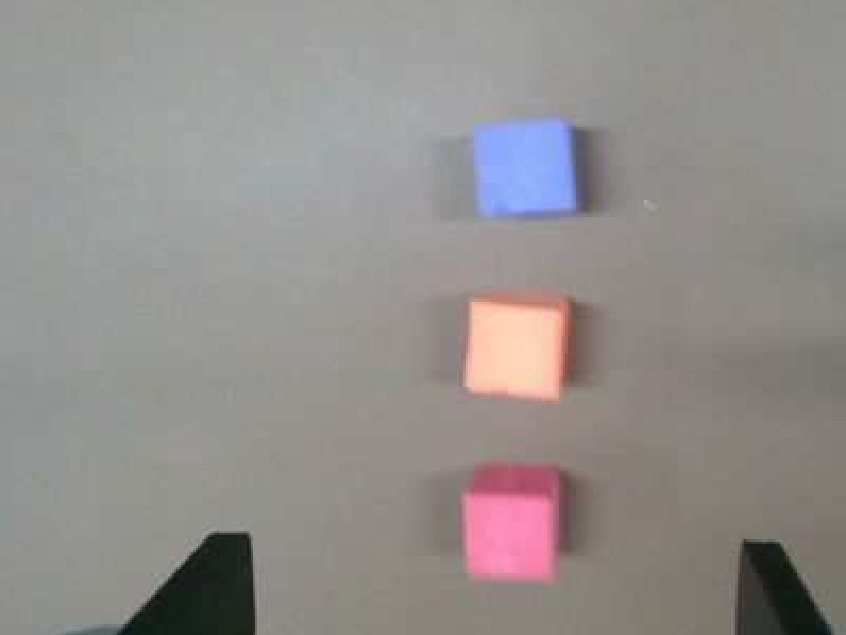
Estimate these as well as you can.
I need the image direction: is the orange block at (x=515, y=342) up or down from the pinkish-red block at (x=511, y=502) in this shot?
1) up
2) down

1

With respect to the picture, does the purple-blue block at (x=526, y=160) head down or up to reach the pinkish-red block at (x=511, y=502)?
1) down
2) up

1

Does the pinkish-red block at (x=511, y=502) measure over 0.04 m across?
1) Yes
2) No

1

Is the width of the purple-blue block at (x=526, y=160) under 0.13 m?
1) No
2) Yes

2

